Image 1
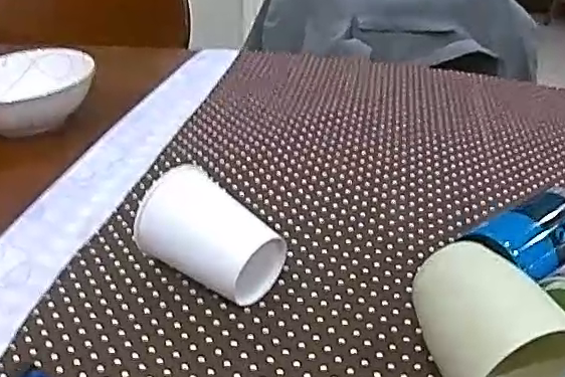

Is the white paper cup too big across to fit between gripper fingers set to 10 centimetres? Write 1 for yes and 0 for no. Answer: 0
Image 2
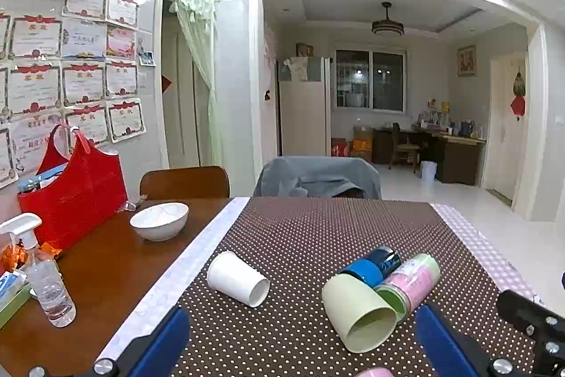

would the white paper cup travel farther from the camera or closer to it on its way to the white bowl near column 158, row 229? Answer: Farther.
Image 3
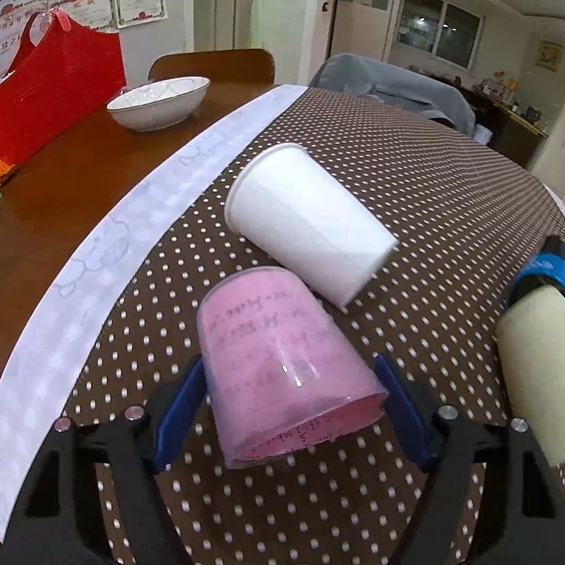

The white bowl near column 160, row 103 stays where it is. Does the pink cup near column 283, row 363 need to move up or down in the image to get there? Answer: Up.
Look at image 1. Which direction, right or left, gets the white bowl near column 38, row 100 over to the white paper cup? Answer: Right.
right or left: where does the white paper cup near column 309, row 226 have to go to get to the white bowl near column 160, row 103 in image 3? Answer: Left.
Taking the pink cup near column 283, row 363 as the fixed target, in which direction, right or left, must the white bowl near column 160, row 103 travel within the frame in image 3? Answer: Right.
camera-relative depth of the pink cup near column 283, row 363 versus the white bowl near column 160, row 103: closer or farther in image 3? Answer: Closer.
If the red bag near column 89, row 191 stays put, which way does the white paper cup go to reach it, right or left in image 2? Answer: Left.
